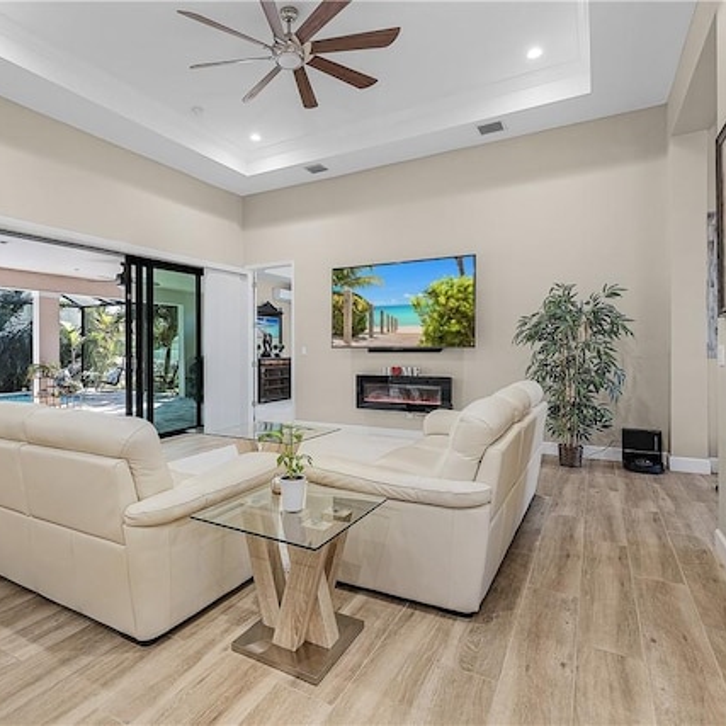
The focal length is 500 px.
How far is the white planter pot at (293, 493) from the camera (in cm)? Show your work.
Edges: (293, 476), (293, 513)
True size ≈ 15.0 cm
Size in pixels = 513 - 476 = 37 px
Depth = focal length × true size / size in pixels = 500 × 15.0 / 37 = 202.7 cm
